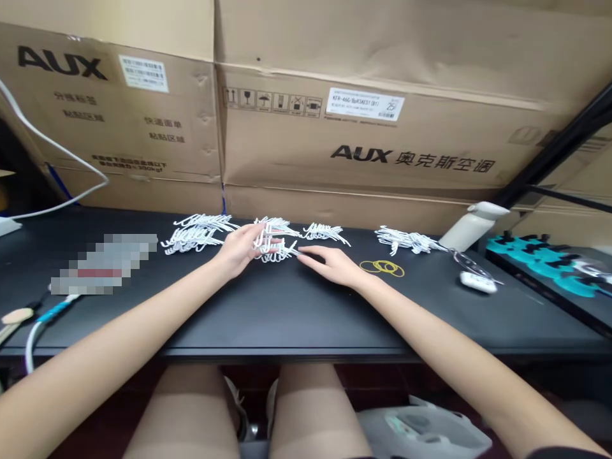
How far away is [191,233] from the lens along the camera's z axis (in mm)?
401

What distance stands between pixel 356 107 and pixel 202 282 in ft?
1.57

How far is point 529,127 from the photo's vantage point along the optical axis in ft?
1.43

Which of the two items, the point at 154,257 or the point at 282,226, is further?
the point at 282,226

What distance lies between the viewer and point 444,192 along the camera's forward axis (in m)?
0.55

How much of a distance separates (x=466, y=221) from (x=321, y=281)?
0.44 meters

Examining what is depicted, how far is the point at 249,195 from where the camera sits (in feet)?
1.68

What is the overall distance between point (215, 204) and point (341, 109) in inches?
15.59

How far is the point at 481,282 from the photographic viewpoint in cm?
41.8

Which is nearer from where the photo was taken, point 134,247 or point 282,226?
point 134,247

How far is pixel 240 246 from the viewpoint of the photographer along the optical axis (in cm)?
29.9

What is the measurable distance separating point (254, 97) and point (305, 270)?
433mm

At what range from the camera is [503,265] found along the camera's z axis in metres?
0.57

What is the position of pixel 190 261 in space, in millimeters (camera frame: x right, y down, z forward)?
(-243, 89, 409)

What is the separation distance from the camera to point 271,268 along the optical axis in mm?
375

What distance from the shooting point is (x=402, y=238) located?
537 mm

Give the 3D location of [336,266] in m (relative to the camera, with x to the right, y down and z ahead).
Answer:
(0.050, 0.083, 0.337)

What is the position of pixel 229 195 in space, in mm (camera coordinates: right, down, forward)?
(-197, -114, 506)

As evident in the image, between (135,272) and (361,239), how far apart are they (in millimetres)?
503

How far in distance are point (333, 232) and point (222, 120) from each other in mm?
400

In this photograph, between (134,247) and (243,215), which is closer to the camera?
(134,247)
